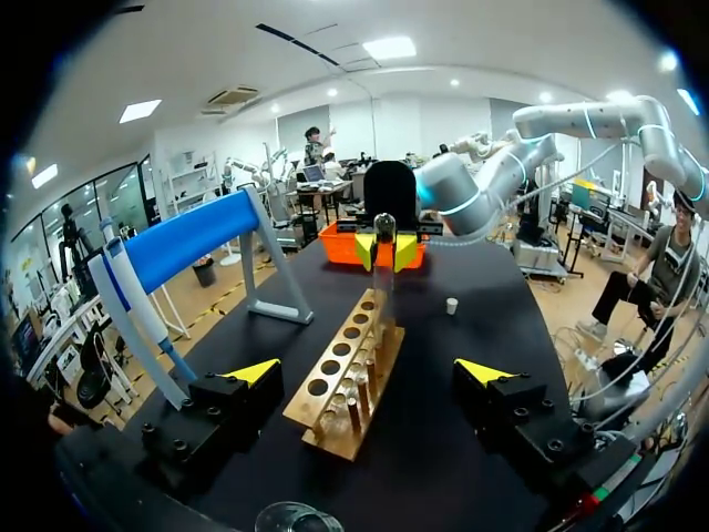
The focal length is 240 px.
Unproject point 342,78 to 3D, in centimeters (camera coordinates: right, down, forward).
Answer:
(-37.6, -328.6, 282.2)

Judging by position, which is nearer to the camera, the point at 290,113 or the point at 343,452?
the point at 343,452

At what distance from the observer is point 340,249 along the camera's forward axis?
641 millimetres

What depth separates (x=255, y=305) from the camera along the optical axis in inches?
19.13

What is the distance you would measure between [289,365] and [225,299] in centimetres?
201.1

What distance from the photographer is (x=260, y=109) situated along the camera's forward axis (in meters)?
3.687

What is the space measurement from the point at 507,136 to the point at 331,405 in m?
1.837

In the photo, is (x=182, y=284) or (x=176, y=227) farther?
(x=182, y=284)

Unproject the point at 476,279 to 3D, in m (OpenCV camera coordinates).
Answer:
(0.277, 0.006, 0.541)

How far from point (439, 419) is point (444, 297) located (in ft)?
0.935

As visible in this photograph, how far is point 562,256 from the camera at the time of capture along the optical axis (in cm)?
207.7

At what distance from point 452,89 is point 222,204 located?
513.9 centimetres

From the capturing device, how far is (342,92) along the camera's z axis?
365.2 cm

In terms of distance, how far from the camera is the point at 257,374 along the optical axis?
8.6cm

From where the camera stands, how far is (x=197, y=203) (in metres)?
3.639

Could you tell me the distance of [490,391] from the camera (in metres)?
0.067

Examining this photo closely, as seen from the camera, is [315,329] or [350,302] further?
[350,302]
